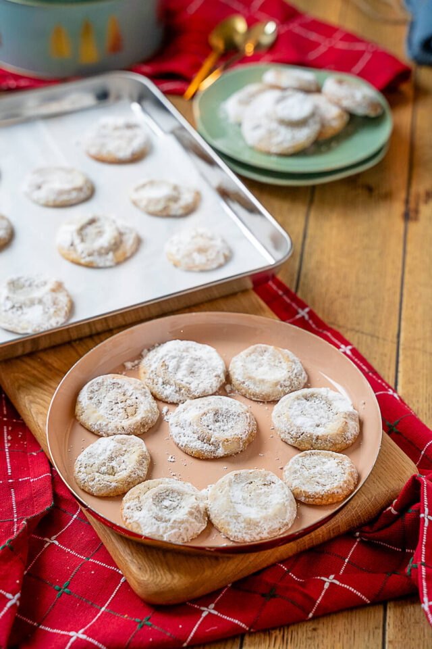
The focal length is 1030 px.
Operator: closest to cam between the gold spoon at [219, 46] and the green ceramic plate at [299, 162]? Reply in plain English.
Robot: Checking the gold spoon at [219, 46] against the green ceramic plate at [299, 162], the one with less depth is the green ceramic plate.
Operator: depth from camera for the pink ceramic plate at [208, 471]
Reply in plain English.
Robot: From where the picture was taken, the pink ceramic plate at [208, 471] is about 69.2 centimetres away.
Operator: Say the depth of the spoon handle at [202, 73]. Reply in plain English.
Robot: The z-distance from the camera to the spoon handle at [202, 73] is 105.5 centimetres.
Operator: Looking at this photo, what's the depth of the spot at pixel [343, 376]? Reply in plain English.
Robot: The spot at pixel [343, 376] appears at a camera distance of 73.9 centimetres.
